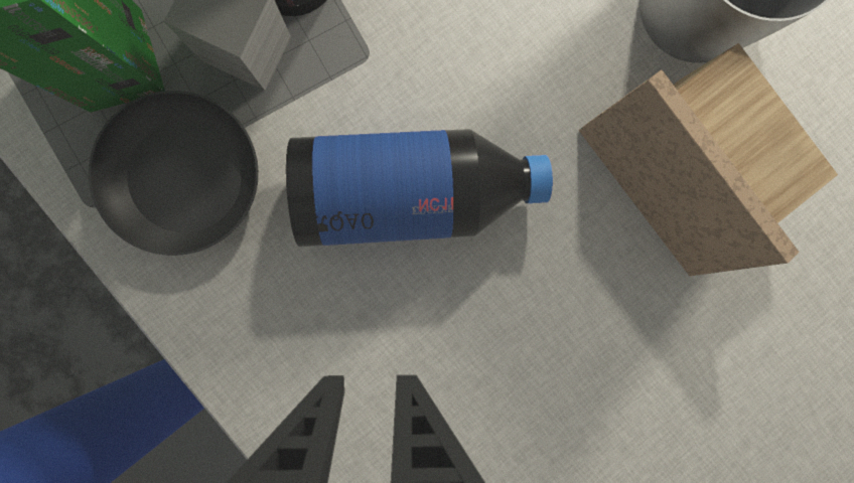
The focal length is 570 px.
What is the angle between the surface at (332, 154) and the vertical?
about 59 deg
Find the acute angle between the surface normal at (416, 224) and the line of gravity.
about 50 deg
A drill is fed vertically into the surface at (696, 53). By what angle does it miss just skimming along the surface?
about 5 deg
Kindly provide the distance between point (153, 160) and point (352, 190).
about 0.15 metres
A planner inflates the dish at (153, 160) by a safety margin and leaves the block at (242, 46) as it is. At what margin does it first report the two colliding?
about 0.02 metres
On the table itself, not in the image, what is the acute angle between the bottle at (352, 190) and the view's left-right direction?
about 4 deg
